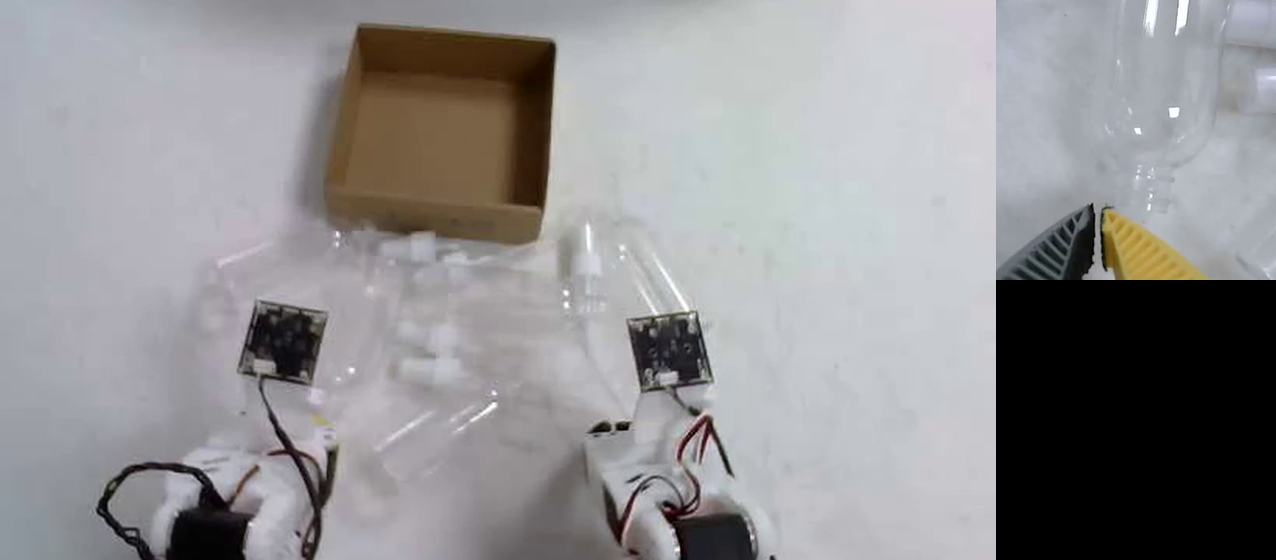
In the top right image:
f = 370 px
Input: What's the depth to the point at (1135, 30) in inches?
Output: Around 6.2 inches.
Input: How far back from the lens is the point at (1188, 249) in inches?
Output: Around 5.5 inches.
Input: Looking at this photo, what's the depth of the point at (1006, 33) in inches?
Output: Around 6.2 inches.
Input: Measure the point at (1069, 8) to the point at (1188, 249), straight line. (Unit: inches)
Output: Around 4.4 inches.
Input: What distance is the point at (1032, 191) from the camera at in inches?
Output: Around 5.6 inches.
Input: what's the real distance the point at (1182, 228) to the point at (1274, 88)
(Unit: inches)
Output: Around 2.7 inches.
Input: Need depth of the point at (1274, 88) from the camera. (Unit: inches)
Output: Around 6.1 inches.
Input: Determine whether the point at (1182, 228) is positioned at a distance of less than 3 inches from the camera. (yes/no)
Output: No.
